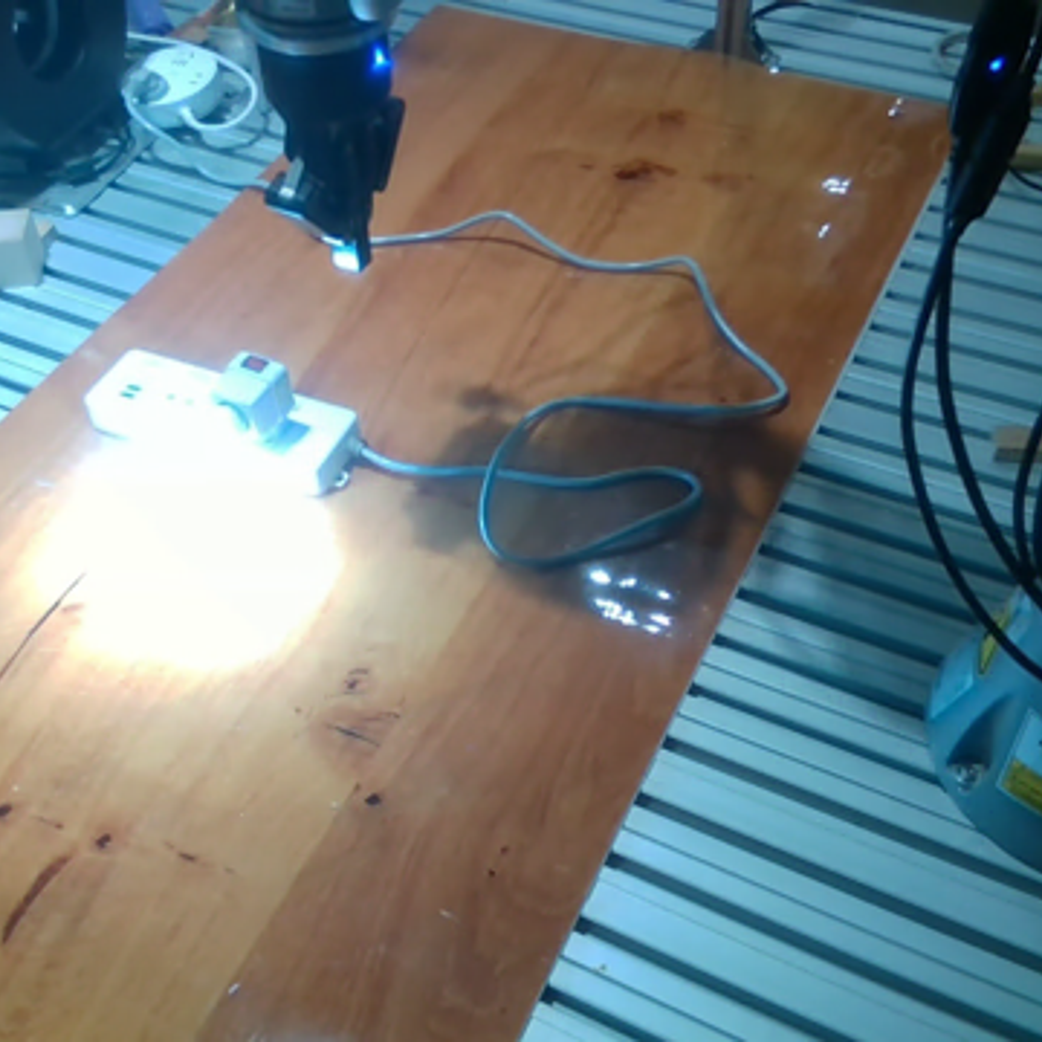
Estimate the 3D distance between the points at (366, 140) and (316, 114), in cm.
5.9
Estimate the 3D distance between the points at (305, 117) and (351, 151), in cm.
4.1
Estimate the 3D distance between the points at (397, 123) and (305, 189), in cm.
9.3
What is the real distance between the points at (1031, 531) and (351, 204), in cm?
44.1
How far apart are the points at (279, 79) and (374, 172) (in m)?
0.098
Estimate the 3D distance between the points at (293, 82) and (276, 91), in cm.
1.8
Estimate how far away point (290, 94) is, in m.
0.747
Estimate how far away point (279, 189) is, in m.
0.774
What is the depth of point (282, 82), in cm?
74.5
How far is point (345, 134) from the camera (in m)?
0.791
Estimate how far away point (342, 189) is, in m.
0.807
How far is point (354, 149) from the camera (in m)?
0.790
